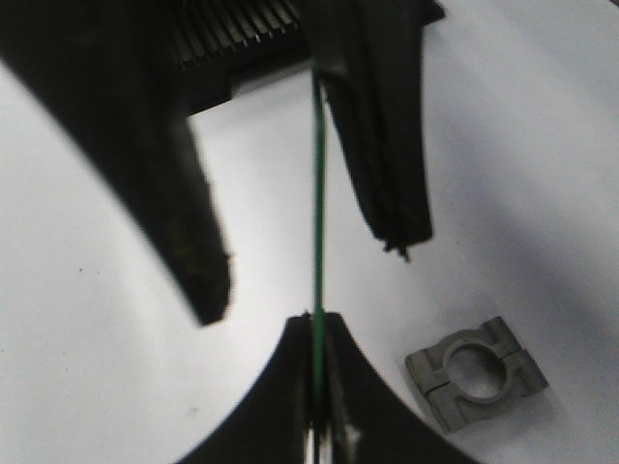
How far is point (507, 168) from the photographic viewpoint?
0.964ft

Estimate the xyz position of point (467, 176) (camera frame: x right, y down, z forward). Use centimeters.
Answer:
(9.9, -2.7, 29.4)

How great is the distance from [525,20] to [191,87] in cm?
25.1

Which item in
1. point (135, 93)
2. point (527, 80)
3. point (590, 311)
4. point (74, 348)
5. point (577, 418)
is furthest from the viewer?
point (527, 80)

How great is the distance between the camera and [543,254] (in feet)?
0.86

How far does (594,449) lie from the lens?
21.3 cm

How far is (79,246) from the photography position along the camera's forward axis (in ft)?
0.98

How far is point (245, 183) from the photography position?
1.023 feet

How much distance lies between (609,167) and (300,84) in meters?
0.21

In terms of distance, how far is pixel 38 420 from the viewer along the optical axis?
24.8cm

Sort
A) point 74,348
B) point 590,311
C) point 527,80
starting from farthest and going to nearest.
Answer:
point 527,80 → point 74,348 → point 590,311

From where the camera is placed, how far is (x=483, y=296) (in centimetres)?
25.4

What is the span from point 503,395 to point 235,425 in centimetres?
18.4

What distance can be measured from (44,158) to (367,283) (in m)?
0.25

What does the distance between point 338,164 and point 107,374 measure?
0.597 ft

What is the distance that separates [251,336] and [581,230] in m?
0.19

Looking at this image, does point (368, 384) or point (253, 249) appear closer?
point (368, 384)

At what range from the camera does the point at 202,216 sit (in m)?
0.08

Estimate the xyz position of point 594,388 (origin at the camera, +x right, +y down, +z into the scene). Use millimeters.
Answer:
(135, 78, 225)

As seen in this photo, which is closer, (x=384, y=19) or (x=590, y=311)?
(x=384, y=19)

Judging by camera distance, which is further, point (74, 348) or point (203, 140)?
point (203, 140)

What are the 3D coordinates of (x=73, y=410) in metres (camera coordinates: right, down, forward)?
(-0.121, 0.098, 0.248)

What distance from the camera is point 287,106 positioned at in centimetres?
34.3
